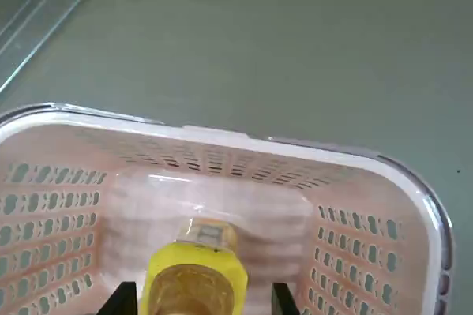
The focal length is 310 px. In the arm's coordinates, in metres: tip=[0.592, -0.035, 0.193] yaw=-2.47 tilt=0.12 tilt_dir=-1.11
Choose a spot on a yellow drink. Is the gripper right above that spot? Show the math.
Yellow drink: pixel (195, 296)
Going straight down, the gripper lands at: (205, 293)
Gap right in the image ~ -0.005 m
Gap up in the image ~ 0.002 m
Image right, in the arm's axes = (cos(yaw), sin(yaw)) = (cos(-2.47), sin(-2.47)) = (-0.783, -0.622)
Image up, in the arm's axes = (-sin(yaw), cos(yaw)) = (0.622, -0.783)
Move = gap right * image right + gap up * image up = -0.005 * (-0.783, -0.622) + 0.002 * (0.622, -0.783) = (0.005, 0.002) m
New position = tip + move = (0.592, -0.035) + (0.005, 0.002) = (0.597, -0.033) m
Length of the move = sqrt(0.005**2 + 0.002**2) = 0.005 m
Lined up (within 0.02 m)? 0.005 < 0.02, so yes
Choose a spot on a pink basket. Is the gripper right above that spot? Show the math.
Pink basket: pixel (378, 169)
Going straight down, the gripper lands at: (205, 293)
Gap right in the image ~ 0.099 m
Gap up in the image ~ 0.064 m
Image right, in the arm's axes = (cos(yaw), sin(yaw)) = (cos(-2.47), sin(-2.47)) = (-0.783, -0.622)
Image up, in the arm's axes = (-sin(yaw), cos(yaw)) = (0.622, -0.783)
Move = gap right * image right + gap up * image up = 0.099 * (-0.783, -0.622) + 0.064 * (0.622, -0.783) = (-0.038, -0.112) m
New position = tip + move = (0.592, -0.035) + (-0.038, -0.112) = (0.554, -0.147) m
Length of the move = sqrt((-0.038)**2 + (-0.112)**2) = 0.118 m
Lined up (within 0.02 m)? 0.118 >= 0.02, so no
